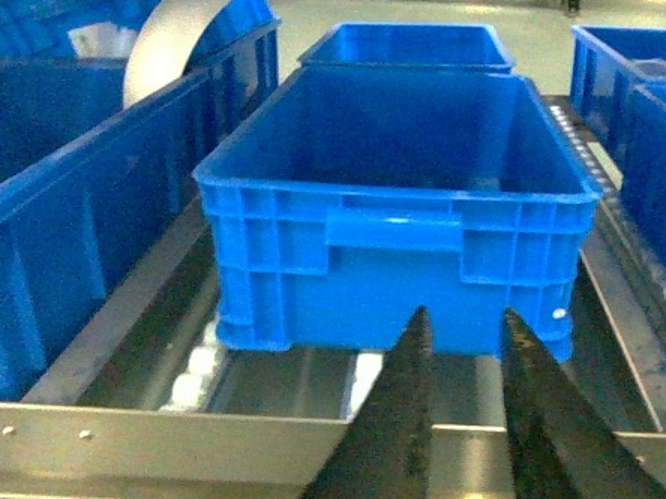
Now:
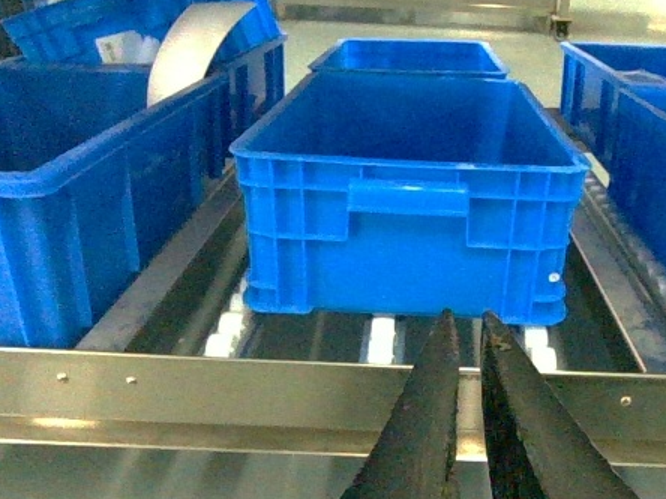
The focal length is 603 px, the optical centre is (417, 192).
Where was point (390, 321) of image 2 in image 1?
[378, 357]
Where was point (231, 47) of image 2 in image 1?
[216, 37]
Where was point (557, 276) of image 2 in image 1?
[562, 312]
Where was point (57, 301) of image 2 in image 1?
[2, 348]
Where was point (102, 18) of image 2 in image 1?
[74, 9]
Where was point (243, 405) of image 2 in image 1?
[211, 461]
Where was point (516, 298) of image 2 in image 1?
hidden
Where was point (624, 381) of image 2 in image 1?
[637, 441]
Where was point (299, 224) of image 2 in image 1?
[273, 256]
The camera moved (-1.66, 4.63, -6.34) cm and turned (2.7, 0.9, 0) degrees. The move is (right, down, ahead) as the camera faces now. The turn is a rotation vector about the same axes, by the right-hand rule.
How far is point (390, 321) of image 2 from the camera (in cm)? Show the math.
Same point in image 1: (378, 357)
Lens distortion: small
Without the rotation = (378, 357) rotated by (-2.7, -0.9, 0) degrees = (368, 388)
Disparity in y = 388 - 321 = 67 px
Pixels from centre = 388 - 192 = 196 px
Depth = (focal length · move down - pixels from centre · move ahead) / disparity = (603 · 4.63 - 196 · (-6.34)) / 67 = (2791.89 - (-1242.64)) / 67 = 4034.53 / 67 = 60.2 cm
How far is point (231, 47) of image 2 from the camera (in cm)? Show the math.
Same point in image 1: (216, 37)
Lens distortion: small
Without the rotation = (216, 37) rotated by (-2.7, -0.9, 0) degrees = (208, 66)
Disparity in x = 208 - 231 = -23 px
Pixels from centre = 208 - 417 = -209 px
Depth = (focal length · move right - pixels from centre · move ahead) / disparity = (603 · (-1.66) - (-209) · (-6.34)) / (-23) = (-1000.98 - 1325.06) / (-23) = -2326.04 / (-23) = 101.1 cm
